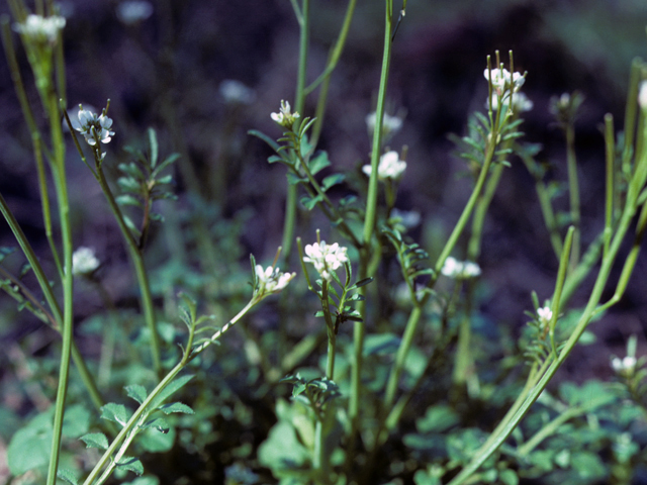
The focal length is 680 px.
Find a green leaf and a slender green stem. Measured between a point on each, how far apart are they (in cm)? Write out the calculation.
Green leaf: pixel (29, 449), depth ~ 15.7 cm
Slender green stem: pixel (137, 268), depth ~ 15.8 cm
Difference in the image plane ~ 4.8 cm
Depth difference = 15.8 - 15.7 = 0.1 cm
Total distance = sqrt(difference in the image plane**2 + depth difference**2) = sqrt(4.8**2 + 0.1**2) = 4.8 cm
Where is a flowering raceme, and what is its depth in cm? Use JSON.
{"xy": [41, 27], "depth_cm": 11.3}
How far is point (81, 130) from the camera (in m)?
0.128
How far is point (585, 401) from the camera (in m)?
0.186
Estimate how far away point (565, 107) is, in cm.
17.6
